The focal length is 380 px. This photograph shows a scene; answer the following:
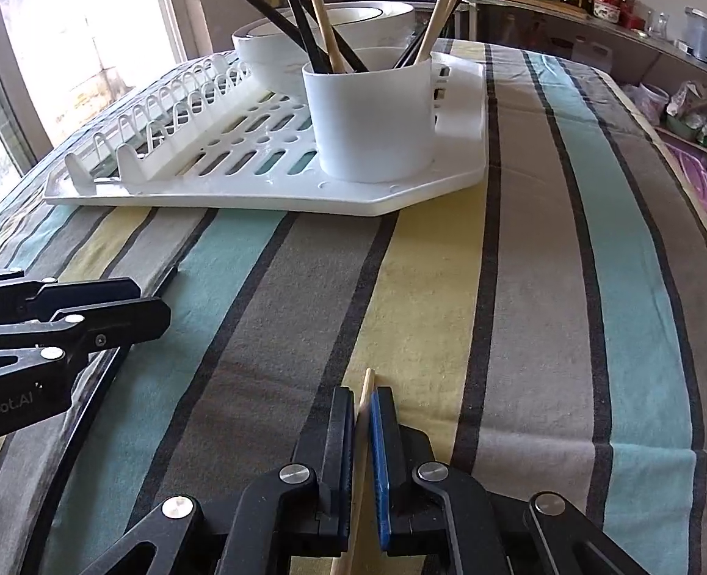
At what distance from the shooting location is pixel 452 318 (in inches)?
5.81

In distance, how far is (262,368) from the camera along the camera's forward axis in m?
0.14

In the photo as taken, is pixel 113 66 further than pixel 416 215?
Yes

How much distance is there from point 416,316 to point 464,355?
0.084 feet

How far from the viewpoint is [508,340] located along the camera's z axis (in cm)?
13.8

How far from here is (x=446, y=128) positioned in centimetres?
22.4

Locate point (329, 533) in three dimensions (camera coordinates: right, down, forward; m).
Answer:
(-0.005, 0.048, 0.063)

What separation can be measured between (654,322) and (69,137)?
0.68 metres

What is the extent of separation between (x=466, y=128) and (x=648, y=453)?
20.5 centimetres

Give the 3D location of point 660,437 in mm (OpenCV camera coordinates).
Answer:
(119, 56, 100)

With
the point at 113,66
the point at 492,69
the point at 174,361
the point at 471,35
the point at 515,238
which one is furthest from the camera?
the point at 113,66

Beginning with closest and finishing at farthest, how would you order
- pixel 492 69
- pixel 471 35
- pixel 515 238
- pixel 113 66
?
pixel 515 238
pixel 492 69
pixel 471 35
pixel 113 66

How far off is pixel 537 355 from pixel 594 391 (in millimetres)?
28

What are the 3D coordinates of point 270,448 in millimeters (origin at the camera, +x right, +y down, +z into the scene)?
(-29, 55, 119)

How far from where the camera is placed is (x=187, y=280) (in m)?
0.18

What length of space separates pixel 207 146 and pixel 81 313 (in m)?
0.19

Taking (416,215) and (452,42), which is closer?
(416,215)

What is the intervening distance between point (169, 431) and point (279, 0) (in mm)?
1472

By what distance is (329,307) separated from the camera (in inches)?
6.19

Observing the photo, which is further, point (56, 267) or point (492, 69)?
point (492, 69)

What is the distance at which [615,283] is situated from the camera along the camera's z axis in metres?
0.15

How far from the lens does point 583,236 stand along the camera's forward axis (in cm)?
17.2

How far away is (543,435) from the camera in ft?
0.37
